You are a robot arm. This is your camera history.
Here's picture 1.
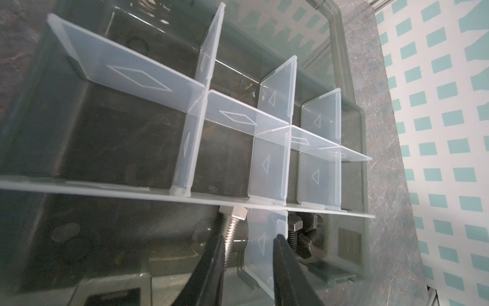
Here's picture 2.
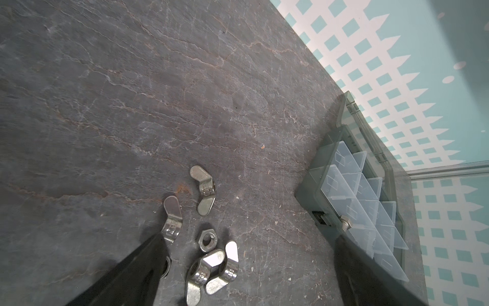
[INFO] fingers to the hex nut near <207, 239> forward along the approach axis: 0.073 meters.
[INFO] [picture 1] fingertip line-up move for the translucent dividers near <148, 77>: 0.059 meters to the left, 0.077 meters up.
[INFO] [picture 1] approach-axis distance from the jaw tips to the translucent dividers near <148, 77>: 0.049 meters.
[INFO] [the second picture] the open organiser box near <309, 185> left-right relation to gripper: Right.
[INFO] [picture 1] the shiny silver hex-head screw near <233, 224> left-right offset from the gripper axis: 0.011 meters to the left.
